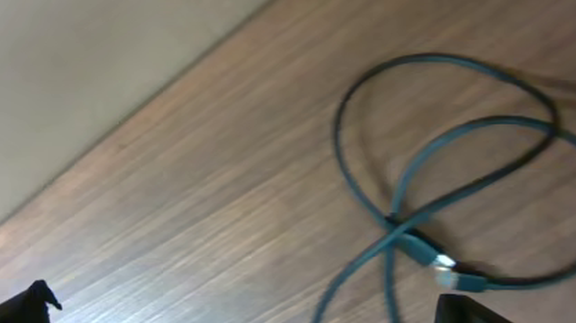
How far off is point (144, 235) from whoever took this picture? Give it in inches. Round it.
About 15 inches.
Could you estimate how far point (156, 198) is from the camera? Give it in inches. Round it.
About 15 inches.
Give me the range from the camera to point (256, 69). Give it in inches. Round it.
About 15 inches.
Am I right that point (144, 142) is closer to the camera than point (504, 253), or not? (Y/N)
N.
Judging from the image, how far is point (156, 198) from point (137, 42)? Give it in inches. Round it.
About 5 inches.
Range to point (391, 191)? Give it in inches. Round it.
About 13 inches.
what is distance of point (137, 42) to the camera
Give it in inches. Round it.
About 14 inches.
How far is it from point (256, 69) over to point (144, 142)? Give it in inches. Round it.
About 5 inches.
